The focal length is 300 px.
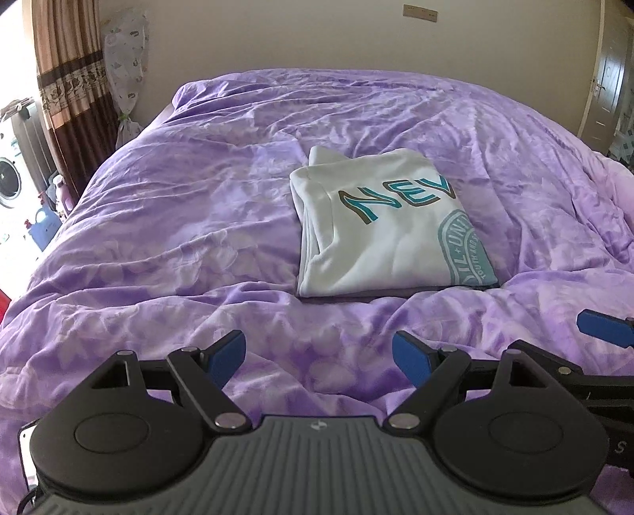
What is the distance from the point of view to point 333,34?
151.5 cm

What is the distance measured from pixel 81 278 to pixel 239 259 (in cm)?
20.2

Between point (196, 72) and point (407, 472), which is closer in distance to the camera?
point (407, 472)

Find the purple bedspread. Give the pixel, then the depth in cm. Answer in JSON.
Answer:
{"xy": [178, 221], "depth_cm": 39.0}

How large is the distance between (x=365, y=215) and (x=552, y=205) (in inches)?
17.00

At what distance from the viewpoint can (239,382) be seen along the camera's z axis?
19.2 centimetres

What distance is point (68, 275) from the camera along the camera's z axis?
0.860 ft

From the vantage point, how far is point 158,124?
3.051 ft

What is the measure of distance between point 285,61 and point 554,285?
200.8cm

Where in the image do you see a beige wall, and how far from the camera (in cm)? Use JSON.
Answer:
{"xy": [317, 35], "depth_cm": 151.7}

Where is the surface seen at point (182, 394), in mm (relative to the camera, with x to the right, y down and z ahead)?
(-38, 37, 71)

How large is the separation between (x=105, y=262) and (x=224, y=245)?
0.515 ft

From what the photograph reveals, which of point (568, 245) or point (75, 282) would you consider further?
point (568, 245)

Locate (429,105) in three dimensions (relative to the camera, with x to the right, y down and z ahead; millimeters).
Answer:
(372, -527, 827)

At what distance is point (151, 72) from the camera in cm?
149.4

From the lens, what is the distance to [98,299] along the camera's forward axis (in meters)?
0.253

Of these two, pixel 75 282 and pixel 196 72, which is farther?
pixel 196 72

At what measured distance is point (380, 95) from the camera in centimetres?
88.6

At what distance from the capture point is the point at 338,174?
17.70 inches

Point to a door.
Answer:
[608,75]

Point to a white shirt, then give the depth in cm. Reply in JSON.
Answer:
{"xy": [380, 229], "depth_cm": 35.3}
